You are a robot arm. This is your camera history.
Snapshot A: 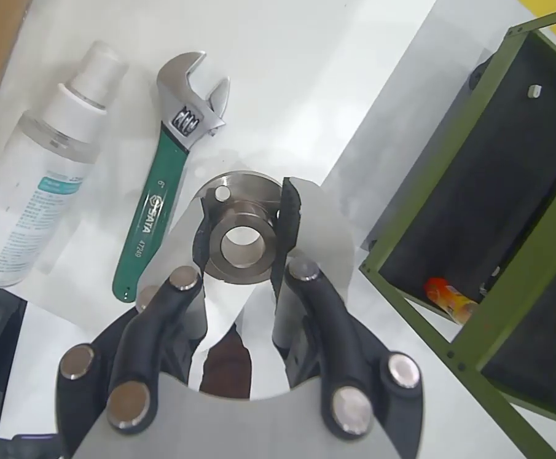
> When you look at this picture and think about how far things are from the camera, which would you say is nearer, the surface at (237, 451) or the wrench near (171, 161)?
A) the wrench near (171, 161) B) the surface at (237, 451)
B
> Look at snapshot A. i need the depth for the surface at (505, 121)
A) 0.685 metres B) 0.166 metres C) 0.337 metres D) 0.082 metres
A
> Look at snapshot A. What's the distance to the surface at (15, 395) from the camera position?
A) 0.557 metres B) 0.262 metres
A
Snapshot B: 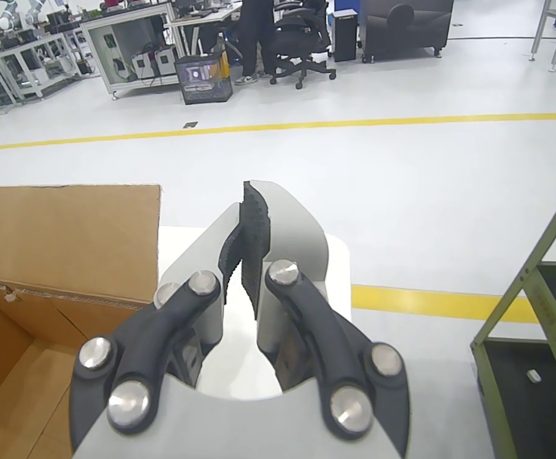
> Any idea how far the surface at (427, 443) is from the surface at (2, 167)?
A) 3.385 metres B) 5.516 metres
A
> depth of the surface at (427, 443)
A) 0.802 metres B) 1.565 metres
A
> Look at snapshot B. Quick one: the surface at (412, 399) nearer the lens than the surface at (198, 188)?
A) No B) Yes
B
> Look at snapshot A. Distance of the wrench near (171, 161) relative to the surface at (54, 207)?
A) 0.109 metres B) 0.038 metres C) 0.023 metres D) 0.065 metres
D
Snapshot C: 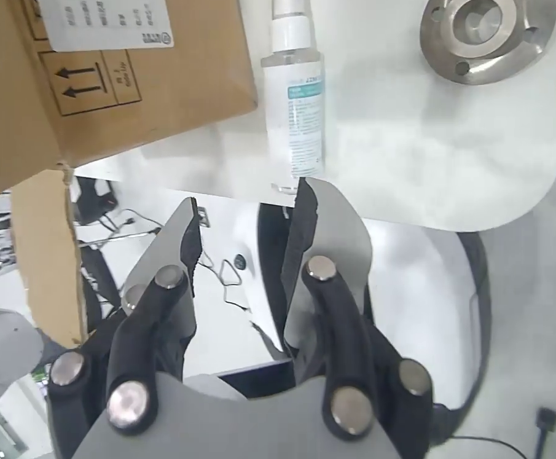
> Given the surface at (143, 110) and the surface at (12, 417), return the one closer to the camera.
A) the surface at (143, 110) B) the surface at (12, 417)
A
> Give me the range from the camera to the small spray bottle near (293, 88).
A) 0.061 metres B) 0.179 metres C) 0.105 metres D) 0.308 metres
B
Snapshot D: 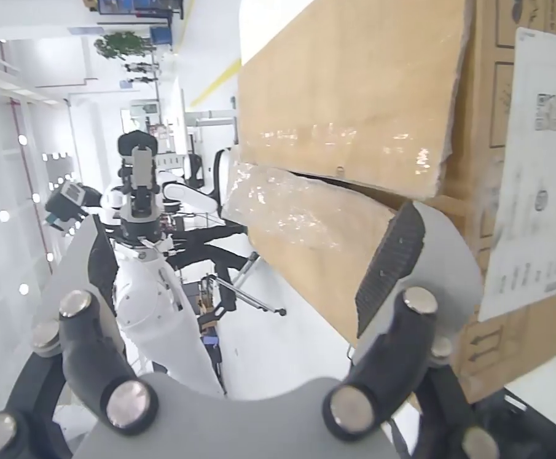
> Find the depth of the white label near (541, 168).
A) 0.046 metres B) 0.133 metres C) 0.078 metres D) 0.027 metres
B
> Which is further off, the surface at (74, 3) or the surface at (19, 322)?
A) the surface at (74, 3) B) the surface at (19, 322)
B
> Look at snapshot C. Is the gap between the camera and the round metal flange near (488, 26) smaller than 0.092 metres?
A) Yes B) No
B
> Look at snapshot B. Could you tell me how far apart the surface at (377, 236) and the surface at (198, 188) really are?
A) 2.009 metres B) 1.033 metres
B
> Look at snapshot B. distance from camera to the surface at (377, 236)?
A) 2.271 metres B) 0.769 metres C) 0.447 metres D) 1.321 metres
D
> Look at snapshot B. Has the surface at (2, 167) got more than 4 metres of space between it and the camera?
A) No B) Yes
A
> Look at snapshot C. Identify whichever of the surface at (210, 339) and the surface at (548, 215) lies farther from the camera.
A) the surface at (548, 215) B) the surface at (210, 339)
B
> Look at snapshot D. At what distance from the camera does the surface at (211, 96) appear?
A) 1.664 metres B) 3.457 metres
B
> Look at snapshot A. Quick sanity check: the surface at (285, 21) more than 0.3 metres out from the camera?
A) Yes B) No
B
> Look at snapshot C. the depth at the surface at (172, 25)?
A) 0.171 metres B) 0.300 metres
A
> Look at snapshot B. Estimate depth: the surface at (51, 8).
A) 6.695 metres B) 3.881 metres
B
